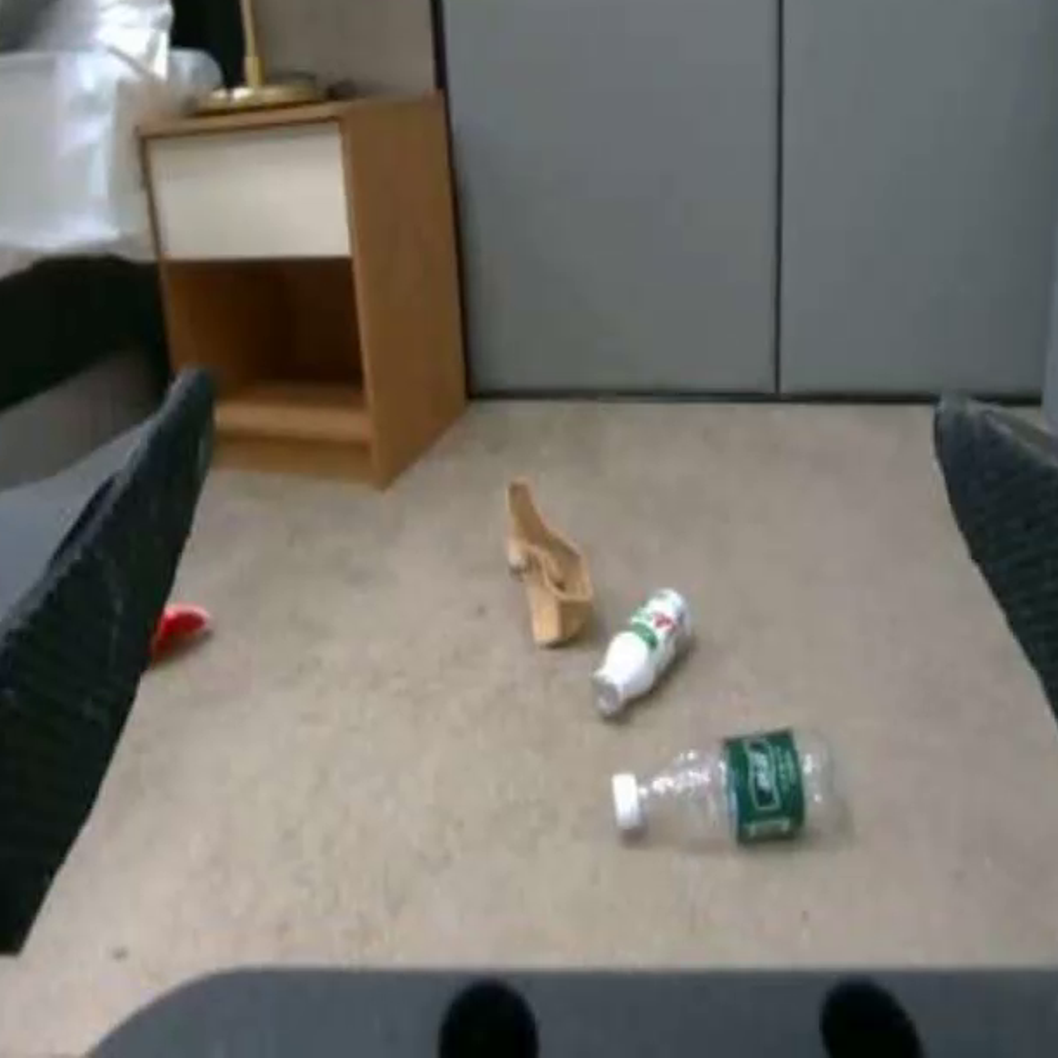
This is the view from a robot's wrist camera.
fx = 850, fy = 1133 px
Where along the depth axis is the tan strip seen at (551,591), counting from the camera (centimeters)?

90.0 cm.

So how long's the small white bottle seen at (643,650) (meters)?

0.131 m.

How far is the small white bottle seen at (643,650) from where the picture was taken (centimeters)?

77.7 cm.

